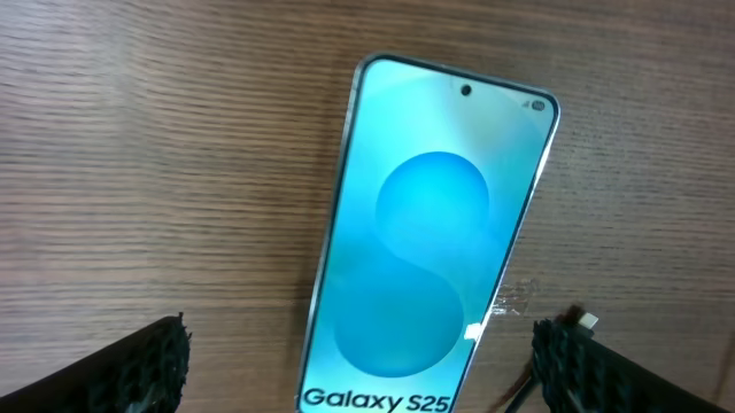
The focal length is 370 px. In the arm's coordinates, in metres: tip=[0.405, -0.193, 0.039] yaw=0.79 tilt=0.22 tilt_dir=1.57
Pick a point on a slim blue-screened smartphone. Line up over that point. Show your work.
Slim blue-screened smartphone: at (450, 127)
Where the gripper would land: (347, 266)
Error right in the picture ~ 0.034 m
Error up in the picture ~ 0.049 m
Picture right, in the arm's axes = (cos(yaw), sin(yaw)) = (cos(0.79), sin(0.79)) = (0.704, 0.710)
Picture up, in the arm's axes = (-sin(yaw), cos(yaw)) = (-0.710, 0.704)
Move = error right * picture right + error up * picture up = 0.034 * (0.704, 0.710) + 0.049 * (-0.710, 0.704) = (-0.011, 0.059) m
New position = tip + move = (0.405, -0.193) + (-0.011, 0.059) = (0.394, -0.134) m
Length of the move = sqrt((-0.011)**2 + 0.059**2) = 0.060 m
Lined up already (within 0.02 m)? 0.060 >= 0.02, so no
